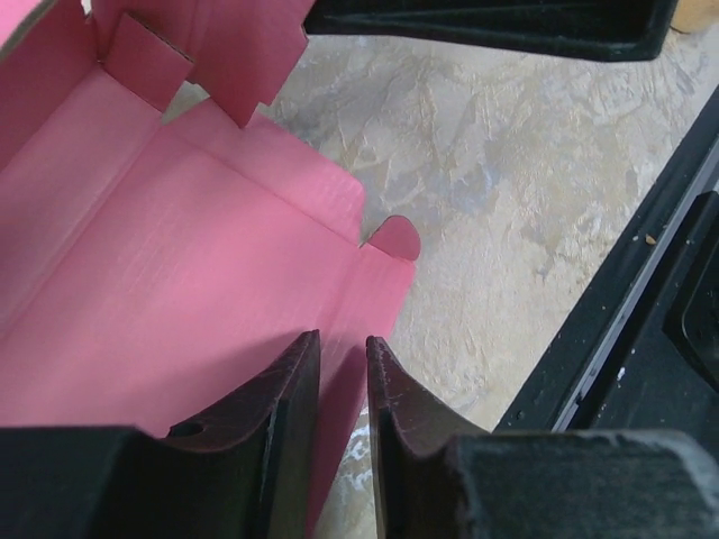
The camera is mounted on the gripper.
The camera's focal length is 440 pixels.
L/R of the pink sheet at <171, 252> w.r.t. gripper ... left
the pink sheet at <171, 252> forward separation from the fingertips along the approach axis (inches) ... 0.6
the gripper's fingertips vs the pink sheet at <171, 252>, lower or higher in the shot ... lower
